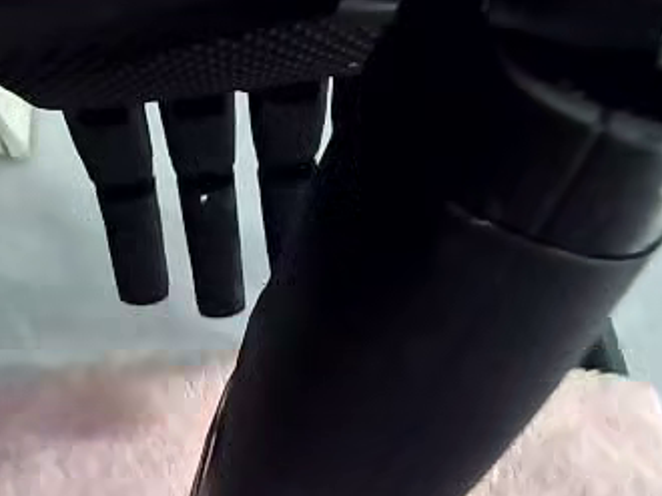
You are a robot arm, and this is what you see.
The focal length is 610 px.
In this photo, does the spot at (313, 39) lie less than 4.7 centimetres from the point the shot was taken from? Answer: No.
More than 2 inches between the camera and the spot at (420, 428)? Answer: Yes.
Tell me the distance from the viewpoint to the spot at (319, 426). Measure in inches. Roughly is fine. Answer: 3
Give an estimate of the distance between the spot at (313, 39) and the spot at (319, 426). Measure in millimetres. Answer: 43
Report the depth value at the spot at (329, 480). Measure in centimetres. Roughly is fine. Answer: 7
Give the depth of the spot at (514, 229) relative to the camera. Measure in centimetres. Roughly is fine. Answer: 5
